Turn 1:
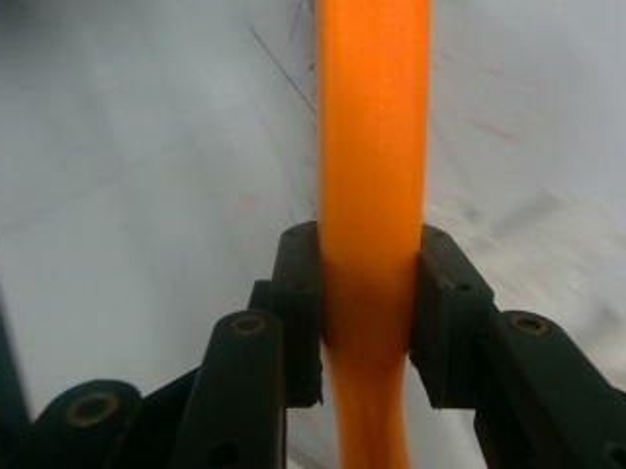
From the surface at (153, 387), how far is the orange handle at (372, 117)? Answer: 14.1 centimetres
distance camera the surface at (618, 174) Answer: 14.9 centimetres
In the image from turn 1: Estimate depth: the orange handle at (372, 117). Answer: 8.3 centimetres
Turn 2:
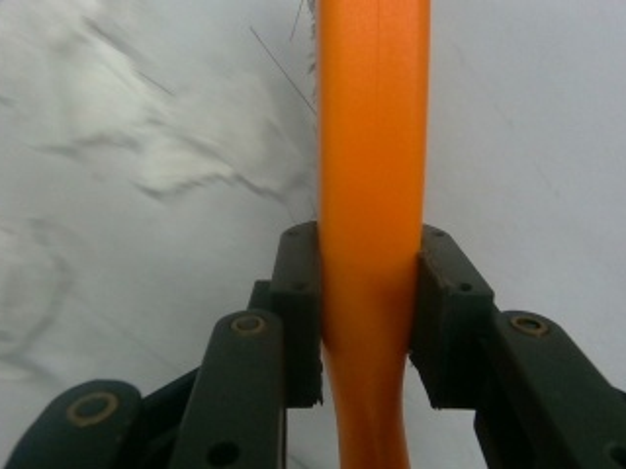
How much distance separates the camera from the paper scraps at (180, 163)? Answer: 18.1 centimetres
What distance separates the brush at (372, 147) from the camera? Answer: 8.3 centimetres
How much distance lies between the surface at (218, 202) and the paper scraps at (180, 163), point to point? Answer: 2.3 centimetres
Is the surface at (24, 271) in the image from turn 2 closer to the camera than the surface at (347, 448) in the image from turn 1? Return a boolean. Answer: False
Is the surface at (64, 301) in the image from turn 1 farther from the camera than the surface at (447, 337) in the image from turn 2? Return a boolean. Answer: True
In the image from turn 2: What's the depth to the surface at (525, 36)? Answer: 18.2 centimetres
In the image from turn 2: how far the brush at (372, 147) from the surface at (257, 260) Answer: 10.3 centimetres
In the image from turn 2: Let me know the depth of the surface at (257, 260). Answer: 17.6 centimetres
